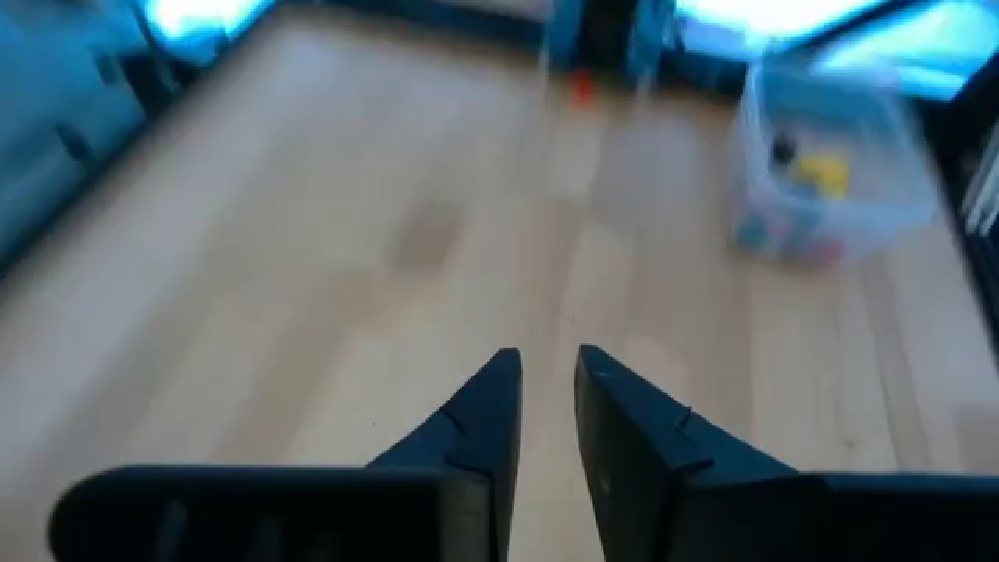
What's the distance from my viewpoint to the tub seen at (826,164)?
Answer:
about 423 millimeters
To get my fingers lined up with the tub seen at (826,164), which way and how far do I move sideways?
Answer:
right: 261 millimeters
